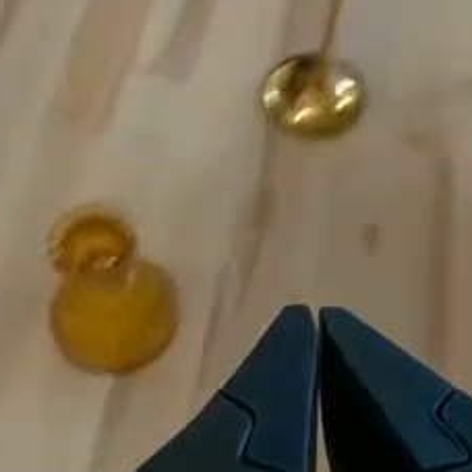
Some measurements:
Question: Would the gold candlestick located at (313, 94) have to move leftward in the picture to reach its centre?
Answer: Yes

Question: Should the camera pan left to bring the gold candlestick to the centre of the shot?
Answer: No

